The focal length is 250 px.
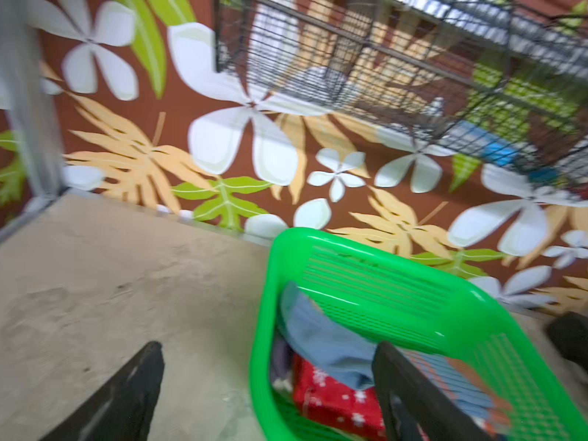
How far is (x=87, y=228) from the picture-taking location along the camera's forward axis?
357 millimetres

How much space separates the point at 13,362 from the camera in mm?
223

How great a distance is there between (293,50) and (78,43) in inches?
11.48

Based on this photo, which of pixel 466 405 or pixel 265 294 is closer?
pixel 265 294

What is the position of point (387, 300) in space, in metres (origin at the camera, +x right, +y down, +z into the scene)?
(0.156, 0.127, 0.437)

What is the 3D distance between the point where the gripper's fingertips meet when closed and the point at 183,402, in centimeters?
23.4

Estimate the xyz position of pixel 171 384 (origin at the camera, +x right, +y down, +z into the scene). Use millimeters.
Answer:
(-136, 169, 262)

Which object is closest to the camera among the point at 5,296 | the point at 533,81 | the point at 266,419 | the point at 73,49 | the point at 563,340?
the point at 266,419

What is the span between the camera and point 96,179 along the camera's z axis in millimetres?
425

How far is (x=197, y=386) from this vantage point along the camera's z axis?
0.270m

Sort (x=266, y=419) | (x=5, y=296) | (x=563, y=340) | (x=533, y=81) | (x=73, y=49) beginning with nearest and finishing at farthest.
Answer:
1. (x=266, y=419)
2. (x=5, y=296)
3. (x=73, y=49)
4. (x=533, y=81)
5. (x=563, y=340)

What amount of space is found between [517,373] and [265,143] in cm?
46.0

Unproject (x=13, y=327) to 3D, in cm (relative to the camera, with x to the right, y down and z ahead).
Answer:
(-30.6, 10.9, 24.2)

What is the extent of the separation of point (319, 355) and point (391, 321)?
0.696 feet

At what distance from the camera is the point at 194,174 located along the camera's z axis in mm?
426

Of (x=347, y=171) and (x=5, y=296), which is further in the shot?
(x=347, y=171)

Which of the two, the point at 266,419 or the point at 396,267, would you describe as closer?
the point at 266,419

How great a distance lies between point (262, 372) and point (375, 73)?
0.354 metres

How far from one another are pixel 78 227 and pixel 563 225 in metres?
0.844

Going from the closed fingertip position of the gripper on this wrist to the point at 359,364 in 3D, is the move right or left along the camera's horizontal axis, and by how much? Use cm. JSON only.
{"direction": "right", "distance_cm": 8.1}

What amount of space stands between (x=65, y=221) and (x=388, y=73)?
20.16 inches

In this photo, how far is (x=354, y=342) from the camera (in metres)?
0.312

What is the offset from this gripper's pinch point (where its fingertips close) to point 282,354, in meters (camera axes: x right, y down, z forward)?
(-0.006, 0.098, 0.196)

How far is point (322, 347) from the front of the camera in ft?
0.929

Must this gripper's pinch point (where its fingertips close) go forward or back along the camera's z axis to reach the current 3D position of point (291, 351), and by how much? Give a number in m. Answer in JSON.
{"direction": "forward", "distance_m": 0.205}

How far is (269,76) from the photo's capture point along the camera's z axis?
338mm

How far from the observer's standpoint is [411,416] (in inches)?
3.02
